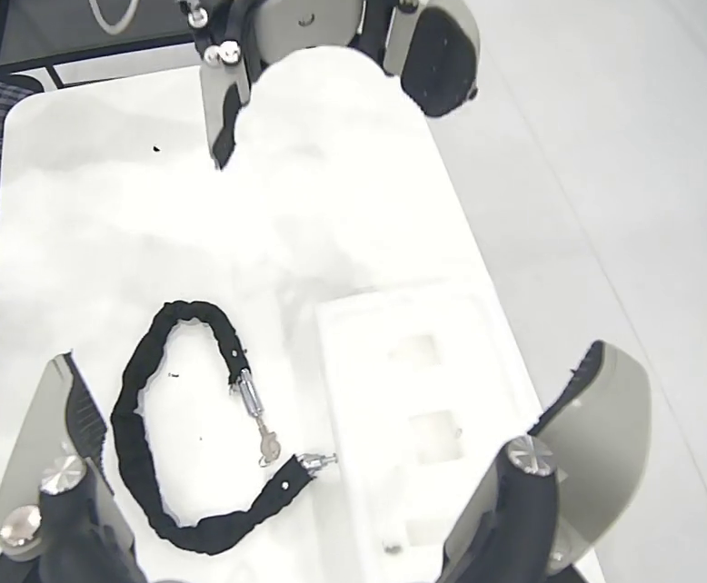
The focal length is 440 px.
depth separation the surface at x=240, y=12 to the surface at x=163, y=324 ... 0.257 metres
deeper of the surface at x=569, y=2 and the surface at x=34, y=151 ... the surface at x=569, y=2
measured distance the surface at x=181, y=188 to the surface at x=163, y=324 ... 0.200 metres
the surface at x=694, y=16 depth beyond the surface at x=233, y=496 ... 1.453 metres
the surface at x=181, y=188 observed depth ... 0.565 metres
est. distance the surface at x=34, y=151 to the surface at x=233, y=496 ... 0.545 metres
